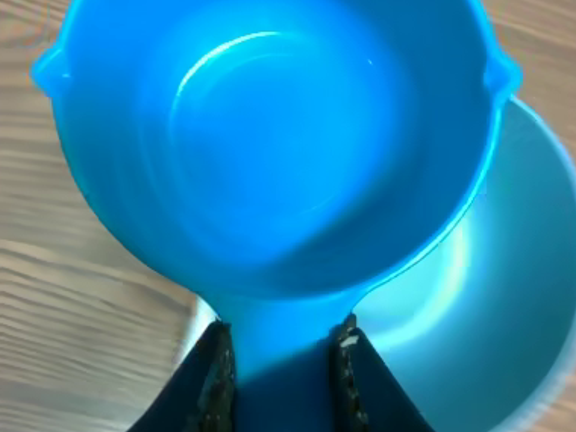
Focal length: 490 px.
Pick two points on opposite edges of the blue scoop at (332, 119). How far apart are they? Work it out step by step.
Actual span ≈ 8.3 cm
Opposite edges: (128, 246), (488, 23)
Span in the image = √((488 - 128)² + (246 - 23)²) = 423 px
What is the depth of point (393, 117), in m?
0.127
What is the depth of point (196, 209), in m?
0.129
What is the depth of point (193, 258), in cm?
10.8
